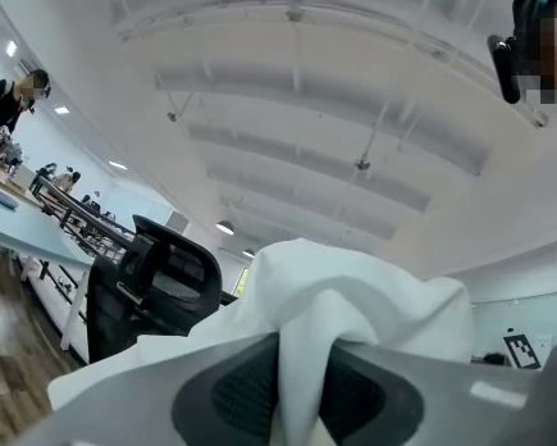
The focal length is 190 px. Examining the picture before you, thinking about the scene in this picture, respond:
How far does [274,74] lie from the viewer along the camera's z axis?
2.36 meters

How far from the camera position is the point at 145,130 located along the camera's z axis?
3409 millimetres

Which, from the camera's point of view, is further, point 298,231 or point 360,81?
point 298,231

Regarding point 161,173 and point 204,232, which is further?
point 204,232

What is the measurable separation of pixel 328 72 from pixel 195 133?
340.0 centimetres

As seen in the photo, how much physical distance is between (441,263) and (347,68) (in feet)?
10.24

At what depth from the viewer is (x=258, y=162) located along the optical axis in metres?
4.39

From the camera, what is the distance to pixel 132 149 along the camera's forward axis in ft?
11.08

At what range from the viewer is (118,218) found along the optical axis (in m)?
5.46

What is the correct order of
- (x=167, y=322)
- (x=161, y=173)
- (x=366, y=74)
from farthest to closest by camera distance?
(x=161, y=173) → (x=366, y=74) → (x=167, y=322)

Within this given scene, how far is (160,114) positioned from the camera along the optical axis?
3.51m

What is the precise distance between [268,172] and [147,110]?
2929 mm

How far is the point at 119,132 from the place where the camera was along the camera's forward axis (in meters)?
2.98

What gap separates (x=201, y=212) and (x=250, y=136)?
134.82 inches

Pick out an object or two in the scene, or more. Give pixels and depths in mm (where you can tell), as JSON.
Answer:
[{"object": "chair", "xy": [154, 286], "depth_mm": 399}, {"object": "white cloth", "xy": [318, 356]}]

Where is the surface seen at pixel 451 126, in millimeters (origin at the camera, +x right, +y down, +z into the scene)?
(2174, -1290, 1830)

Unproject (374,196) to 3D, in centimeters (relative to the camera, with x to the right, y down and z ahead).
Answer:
(198.1, -56.7, 374.6)

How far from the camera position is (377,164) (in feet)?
10.03
